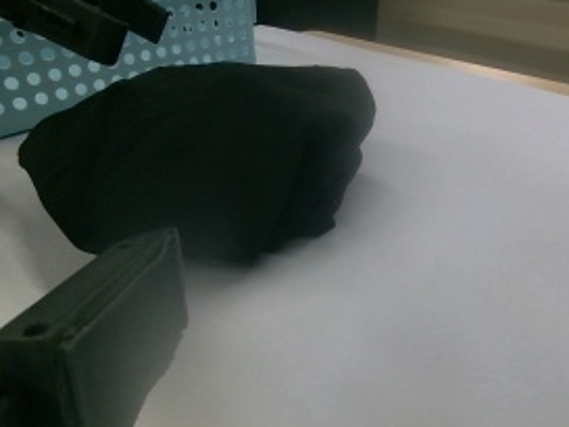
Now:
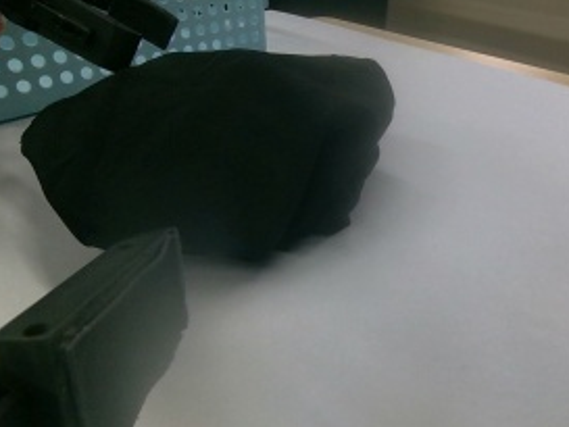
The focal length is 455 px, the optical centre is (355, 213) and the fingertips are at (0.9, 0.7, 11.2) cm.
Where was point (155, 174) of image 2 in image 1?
[146, 180]
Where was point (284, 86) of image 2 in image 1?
[268, 95]
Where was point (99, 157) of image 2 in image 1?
[92, 165]
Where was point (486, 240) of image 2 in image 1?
[469, 239]
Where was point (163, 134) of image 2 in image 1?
[153, 142]
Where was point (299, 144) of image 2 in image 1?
[281, 149]
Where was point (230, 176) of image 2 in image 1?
[217, 180]
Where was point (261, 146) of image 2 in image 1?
[246, 151]
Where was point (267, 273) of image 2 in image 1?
[256, 274]
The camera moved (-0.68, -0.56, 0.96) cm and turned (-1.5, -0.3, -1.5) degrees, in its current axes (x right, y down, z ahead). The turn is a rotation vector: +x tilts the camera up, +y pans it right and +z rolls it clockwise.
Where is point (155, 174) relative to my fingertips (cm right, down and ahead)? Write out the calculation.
Same point in image 1: (146, 180)
Lens distortion: small
Corrected for the turn = (146, 180) rotated by (1.5, 0.3, 1.5) degrees = (149, 163)
Shift in y = 163 − 174 = -11 px
Pixels from centre = 163 − 213 = -50 px
Depth = (focal length × move down − pixels from centre × move ahead) ÷ shift = (455 × (-0.56) − (-50) × 0.96) ÷ (-11) = (-254.8 − (-48)) ÷ (-11) = -206.8 ÷ (-11) = 18.8 cm
Right of the camera = (x − centre x) × depth ÷ focal length = (155 − 355) × 18.8 ÷ 455 = -8.3 cm
Down from the camera = (y − centre y) × depth ÷ focal length = (174 − 213) × 18.8 ÷ 455 = -1.6 cm
Offset = (right, down, depth) − fingertips = (-8.3, -1.6, 18.8) − (0.9, 0.7, 11.2) = (-9.2, -2.3, 7.6) cm
Is that point where the fingertips would close? no
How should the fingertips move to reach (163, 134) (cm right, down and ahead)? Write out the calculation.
Same point in image 1: (153, 142)
Lens distortion: small
Corrected for the turn = (153, 142) rotated by (1.5, 0.3, 1.5) degrees = (157, 125)
Shift in y = 125 − 134 = -9 px, too small to triangulate
Depth by eye ≈ 18.3 cm
Right of the camera = (x − centre x) × depth ÷ focal length = (163 − 355) × 18.3 ÷ 455 = -7.7 cm
Down from the camera = (y − centre y) × depth ÷ focal length = (134 − 213) × 18.3 ÷ 455 = -3.2 cm
Offset = (right, down, depth) − fingertips = (-7.7, -3.2, 18.3) − (0.9, 0.7, 11.2) = (-8.6, -3.9, 7.1) cm
Is that point where the fingertips would close? no
